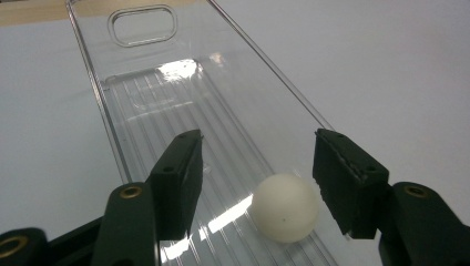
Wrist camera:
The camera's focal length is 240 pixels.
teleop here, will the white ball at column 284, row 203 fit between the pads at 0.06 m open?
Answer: yep
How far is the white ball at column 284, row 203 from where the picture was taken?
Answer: 13.4 cm
